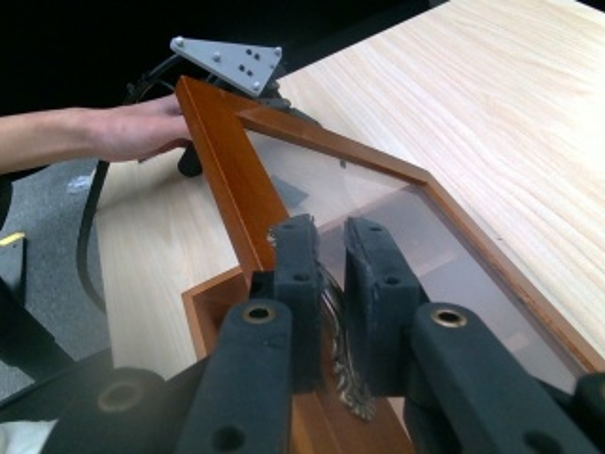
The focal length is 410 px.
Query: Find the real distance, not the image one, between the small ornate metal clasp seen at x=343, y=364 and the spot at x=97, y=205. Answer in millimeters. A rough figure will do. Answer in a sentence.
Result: The straight-line distance between the small ornate metal clasp seen at x=343, y=364 and the spot at x=97, y=205 is 430 mm.
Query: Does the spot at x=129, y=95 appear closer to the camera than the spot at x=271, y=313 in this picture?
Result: No.
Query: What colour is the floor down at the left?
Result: The floor is grey.
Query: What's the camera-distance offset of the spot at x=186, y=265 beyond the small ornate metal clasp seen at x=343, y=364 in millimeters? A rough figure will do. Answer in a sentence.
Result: Behind the small ornate metal clasp seen at x=343, y=364, at a greater camera distance, sits the spot at x=186, y=265, by 279 mm.
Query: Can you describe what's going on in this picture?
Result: A black gripper is reaching towards a wooden box with a clear-panelled lid on a pale wood-grain table. A person's hand is at the far side of the lid, which appears to be raised. Some dark equipment with a metal plate sits behind it, and grey floor shows at the left.
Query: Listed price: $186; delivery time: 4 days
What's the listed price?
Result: $186
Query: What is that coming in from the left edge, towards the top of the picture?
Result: It's a person's bare forearm and hand.
